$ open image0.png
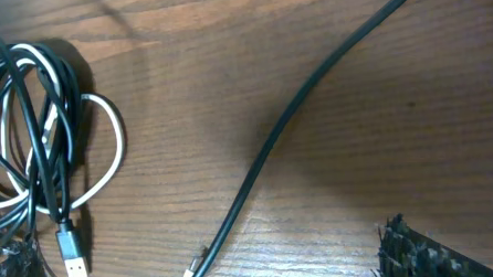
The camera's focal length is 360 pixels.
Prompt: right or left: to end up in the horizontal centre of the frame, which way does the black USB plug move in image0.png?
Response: right

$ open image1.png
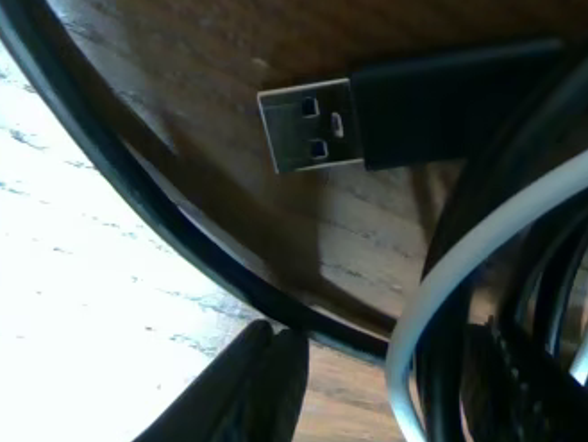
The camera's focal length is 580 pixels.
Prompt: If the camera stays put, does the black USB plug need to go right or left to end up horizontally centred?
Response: left

